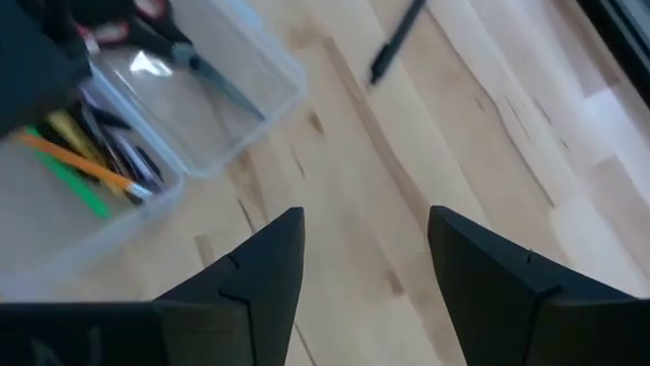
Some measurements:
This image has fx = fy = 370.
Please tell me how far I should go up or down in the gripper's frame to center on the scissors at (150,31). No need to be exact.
up by 5 centimetres
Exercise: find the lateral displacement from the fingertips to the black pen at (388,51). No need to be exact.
right by 3 centimetres
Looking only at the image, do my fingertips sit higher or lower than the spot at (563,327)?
higher
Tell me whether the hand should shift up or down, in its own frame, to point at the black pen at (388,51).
up
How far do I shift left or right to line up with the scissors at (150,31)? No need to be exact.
left by 18 centimetres
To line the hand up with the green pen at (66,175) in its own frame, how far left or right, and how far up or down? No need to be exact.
left by 22 centimetres; down by 5 centimetres
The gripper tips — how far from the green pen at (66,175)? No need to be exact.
27 centimetres
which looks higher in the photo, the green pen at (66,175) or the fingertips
the green pen at (66,175)
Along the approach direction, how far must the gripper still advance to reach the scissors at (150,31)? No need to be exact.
24 centimetres
